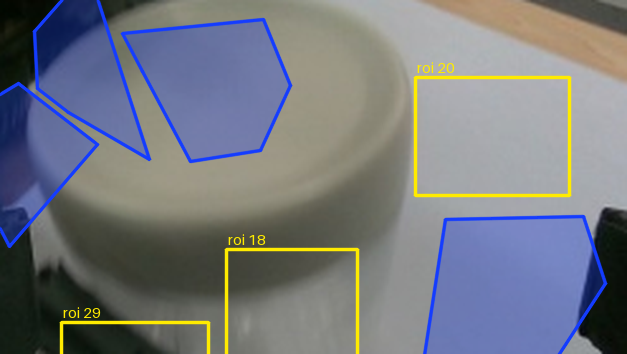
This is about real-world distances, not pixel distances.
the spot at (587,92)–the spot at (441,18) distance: 13.3 cm.
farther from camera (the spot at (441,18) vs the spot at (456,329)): The spot at (441,18).
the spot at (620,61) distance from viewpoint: 45.7 cm.
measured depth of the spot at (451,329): 26.6 cm.
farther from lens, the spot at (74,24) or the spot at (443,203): The spot at (443,203).
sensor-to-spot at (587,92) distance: 39.9 cm.
